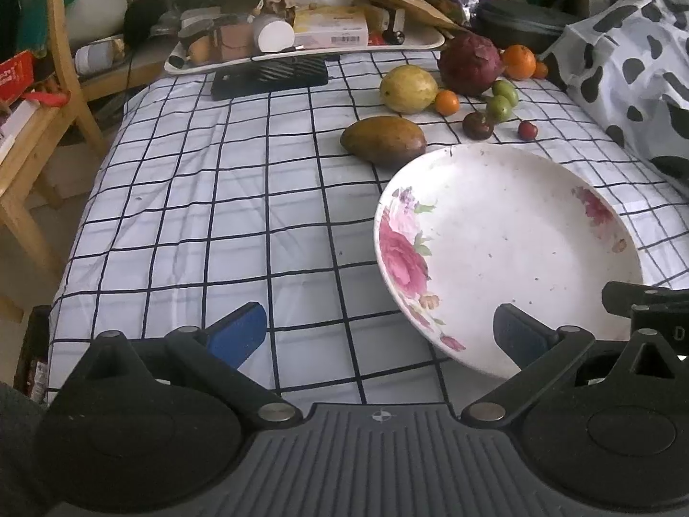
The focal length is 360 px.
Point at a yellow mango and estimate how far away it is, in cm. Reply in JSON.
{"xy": [408, 88], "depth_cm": 33.9}
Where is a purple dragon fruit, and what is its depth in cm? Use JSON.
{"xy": [470, 64], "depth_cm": 37.2}
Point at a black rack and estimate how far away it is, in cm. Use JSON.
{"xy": [271, 76], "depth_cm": 40.0}
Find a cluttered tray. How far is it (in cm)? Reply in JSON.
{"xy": [307, 44], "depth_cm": 45.9}
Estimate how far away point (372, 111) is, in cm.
37.2
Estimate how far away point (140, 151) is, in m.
0.316
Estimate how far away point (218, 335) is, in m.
0.098
